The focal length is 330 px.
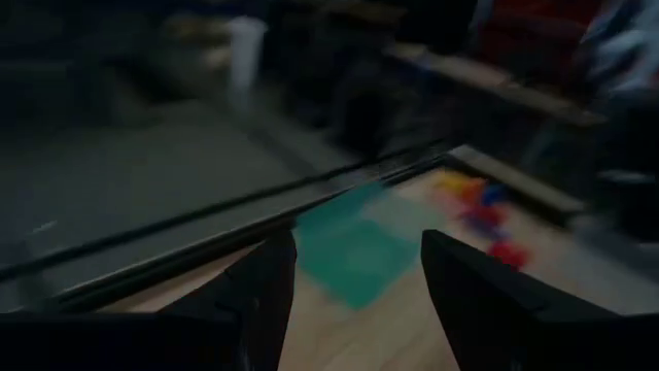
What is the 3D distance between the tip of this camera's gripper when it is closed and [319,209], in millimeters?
333

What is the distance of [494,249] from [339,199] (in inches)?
10.45

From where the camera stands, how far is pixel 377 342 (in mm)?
360

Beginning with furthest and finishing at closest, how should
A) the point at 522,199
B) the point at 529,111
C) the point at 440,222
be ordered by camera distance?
the point at 529,111 > the point at 522,199 > the point at 440,222

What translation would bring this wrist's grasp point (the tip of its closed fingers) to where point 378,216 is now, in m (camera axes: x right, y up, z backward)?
(0.068, -0.028, -0.448)

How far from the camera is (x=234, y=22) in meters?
3.31

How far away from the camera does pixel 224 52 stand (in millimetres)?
3494

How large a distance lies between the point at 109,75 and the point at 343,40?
2233mm

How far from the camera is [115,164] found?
1.99 meters

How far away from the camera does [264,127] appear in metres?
2.86

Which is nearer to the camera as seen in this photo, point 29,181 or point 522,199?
point 522,199

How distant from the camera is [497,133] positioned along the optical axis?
317.2cm

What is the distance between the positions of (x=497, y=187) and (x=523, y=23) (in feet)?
9.35

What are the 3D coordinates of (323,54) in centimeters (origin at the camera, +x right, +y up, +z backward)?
(-8.1, 135.4, -335.1)

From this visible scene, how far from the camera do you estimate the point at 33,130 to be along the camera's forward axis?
211.2cm

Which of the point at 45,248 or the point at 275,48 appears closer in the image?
the point at 45,248

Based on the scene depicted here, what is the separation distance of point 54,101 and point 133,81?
71.2 cm

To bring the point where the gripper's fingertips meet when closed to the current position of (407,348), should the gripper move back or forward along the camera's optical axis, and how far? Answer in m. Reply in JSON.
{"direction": "forward", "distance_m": 0.252}

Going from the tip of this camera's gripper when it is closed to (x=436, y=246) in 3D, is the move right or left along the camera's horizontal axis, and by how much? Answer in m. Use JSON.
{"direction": "right", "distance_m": 0.019}

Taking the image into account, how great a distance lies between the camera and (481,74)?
2.83m

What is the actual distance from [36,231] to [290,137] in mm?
1750

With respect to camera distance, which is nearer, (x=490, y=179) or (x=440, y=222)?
(x=440, y=222)

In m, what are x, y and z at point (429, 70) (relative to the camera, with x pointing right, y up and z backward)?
(0.983, 1.182, -3.331)

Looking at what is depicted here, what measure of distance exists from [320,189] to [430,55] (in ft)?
6.31

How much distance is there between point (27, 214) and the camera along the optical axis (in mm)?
1529

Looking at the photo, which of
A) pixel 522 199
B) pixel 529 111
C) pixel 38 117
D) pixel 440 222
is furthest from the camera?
pixel 529 111

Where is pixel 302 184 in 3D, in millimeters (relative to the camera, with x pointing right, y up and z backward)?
(-196, 24, -2209)
